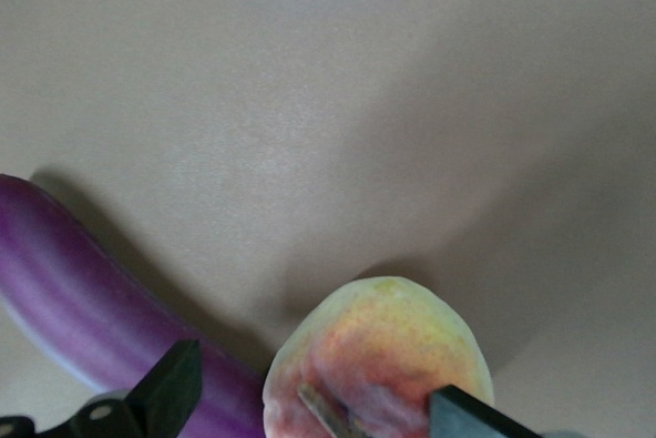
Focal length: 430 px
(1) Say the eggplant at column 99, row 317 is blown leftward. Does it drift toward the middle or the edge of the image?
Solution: the edge
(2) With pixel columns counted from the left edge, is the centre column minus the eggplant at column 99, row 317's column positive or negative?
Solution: positive
